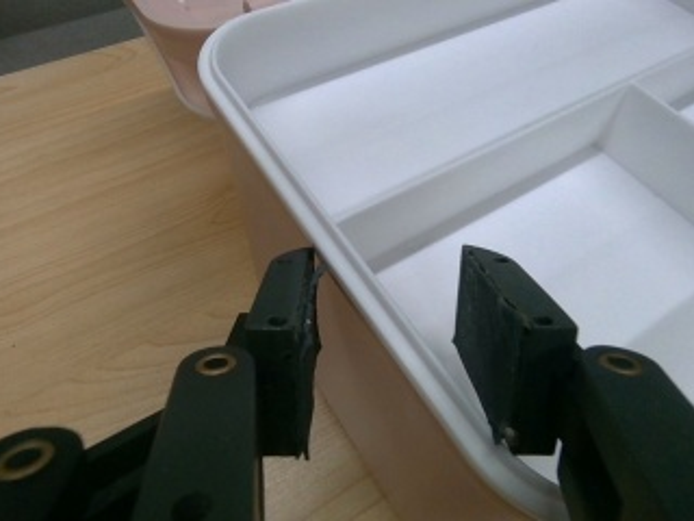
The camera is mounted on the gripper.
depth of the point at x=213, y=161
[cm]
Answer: 28.2 centimetres.
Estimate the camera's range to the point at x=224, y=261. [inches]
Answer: Close to 9.7 inches.
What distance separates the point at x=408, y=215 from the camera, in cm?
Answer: It's 12.5 centimetres away.
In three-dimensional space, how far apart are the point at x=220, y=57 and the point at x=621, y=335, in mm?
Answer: I get 130 millimetres.
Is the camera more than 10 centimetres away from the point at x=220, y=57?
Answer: Yes
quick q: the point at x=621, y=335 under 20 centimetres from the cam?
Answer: Yes
